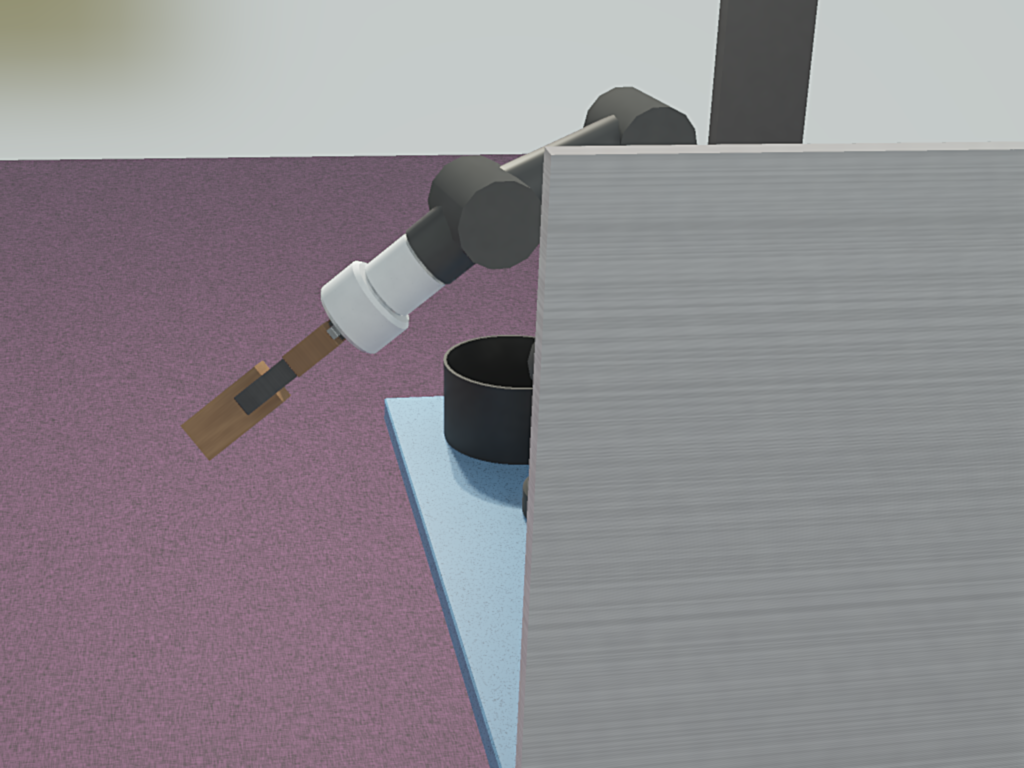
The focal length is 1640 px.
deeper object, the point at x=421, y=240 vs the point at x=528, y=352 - the point at x=528, y=352
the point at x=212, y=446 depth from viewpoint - 1.57 m
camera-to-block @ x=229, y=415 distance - 1.56 m
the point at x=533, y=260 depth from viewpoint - 5.24 m
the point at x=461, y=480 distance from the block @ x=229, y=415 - 0.35 m
